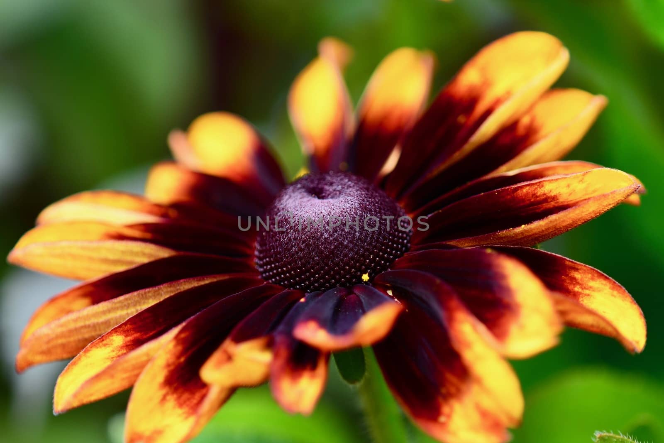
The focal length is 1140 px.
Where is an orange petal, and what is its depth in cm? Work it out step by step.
Pixel: (132, 283)
Edges: (28, 321), (250, 263)
Apparent size = √((250 − 28)² + (321 − 263)²) = 229 px
True size ≈ 2.8 cm
Distance = focal length × true size ÷ apparent size = 1140 × 2.8 ÷ 229 = 13.9 cm
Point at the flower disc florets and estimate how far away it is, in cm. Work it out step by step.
Pixel: (330, 233)
Edges: (255, 248), (408, 217)
Apparent size = √((408 − 255)² + (248 − 217)²) = 156 px
True size ≈ 1.9 cm
Distance = focal length × true size ÷ apparent size = 1140 × 1.9 ÷ 156 = 13.9 cm
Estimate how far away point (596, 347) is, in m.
0.18
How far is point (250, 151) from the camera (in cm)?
16.8
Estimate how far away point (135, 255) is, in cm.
14.2
